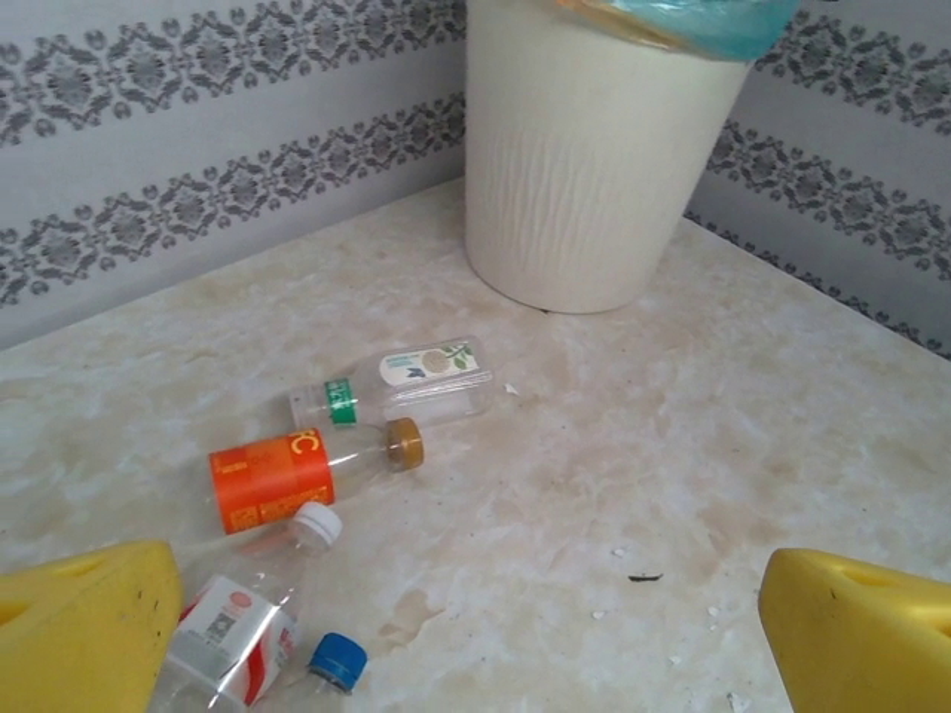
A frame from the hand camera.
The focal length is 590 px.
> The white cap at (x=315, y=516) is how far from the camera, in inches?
15.2in
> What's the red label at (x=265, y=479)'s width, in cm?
7.4cm
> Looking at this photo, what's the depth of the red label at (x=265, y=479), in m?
0.391m
